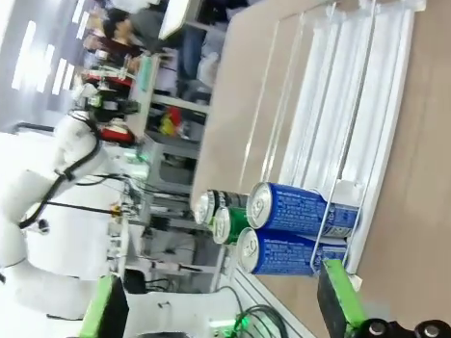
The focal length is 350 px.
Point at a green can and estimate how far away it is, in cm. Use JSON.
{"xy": [230, 222], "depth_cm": 43.1}
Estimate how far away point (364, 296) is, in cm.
38.9
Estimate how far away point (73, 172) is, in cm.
90.8
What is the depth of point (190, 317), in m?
0.876
